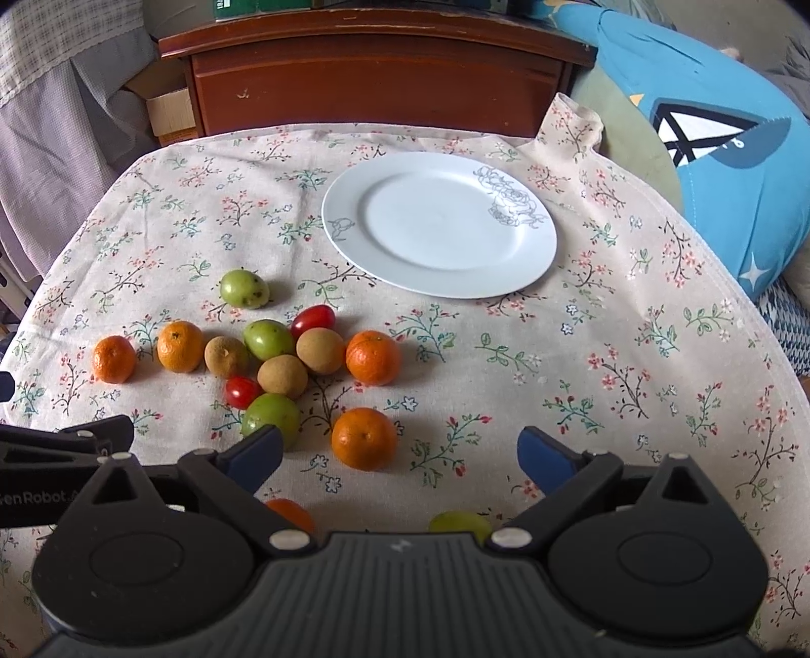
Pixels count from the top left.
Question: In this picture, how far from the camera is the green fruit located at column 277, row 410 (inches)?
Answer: Approx. 7.4 inches.

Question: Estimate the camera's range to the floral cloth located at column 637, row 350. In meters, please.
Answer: Approx. 0.250 meters.

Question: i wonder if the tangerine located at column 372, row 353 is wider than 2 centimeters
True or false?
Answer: True.

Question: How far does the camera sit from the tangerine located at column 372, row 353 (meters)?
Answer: Approx. 0.210 meters.

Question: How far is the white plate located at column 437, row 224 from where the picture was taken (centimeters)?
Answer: Approx. 31.4 centimeters.

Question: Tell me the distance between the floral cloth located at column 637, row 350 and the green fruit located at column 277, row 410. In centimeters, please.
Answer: Approx. 25.7 centimeters.

